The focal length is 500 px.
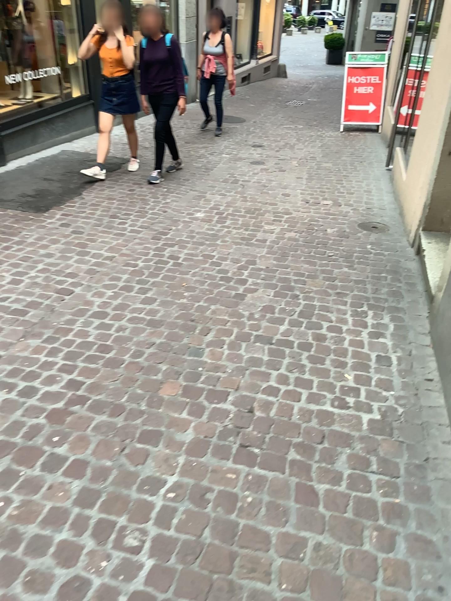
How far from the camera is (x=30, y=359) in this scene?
2479mm

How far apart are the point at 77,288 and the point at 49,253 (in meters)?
0.61

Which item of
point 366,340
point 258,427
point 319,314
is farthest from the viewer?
point 319,314

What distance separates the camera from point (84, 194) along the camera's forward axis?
4711mm

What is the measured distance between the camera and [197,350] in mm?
2592

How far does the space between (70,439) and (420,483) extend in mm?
1353

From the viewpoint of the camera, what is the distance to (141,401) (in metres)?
2.23

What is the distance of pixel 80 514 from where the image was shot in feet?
5.55

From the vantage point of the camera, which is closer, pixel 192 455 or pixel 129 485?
pixel 129 485

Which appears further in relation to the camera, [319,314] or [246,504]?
[319,314]

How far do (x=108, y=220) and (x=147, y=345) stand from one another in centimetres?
190

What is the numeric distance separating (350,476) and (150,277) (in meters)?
1.92

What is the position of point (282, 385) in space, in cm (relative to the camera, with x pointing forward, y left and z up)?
(236, -27, -43)

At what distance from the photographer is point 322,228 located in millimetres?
4246

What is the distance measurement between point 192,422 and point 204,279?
1.35m

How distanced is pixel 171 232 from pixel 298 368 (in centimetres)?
196

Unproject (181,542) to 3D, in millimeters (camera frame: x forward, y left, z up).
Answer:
(1605, 140, -797)

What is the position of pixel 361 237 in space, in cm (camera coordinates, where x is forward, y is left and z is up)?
(407, -112, 46)

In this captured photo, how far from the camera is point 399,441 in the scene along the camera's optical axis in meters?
2.03

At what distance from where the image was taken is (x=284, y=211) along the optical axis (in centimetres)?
458

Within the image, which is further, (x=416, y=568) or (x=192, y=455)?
(x=192, y=455)

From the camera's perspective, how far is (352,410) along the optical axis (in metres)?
2.20

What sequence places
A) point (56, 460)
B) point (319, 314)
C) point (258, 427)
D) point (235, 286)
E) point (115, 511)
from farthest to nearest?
point (235, 286), point (319, 314), point (258, 427), point (56, 460), point (115, 511)
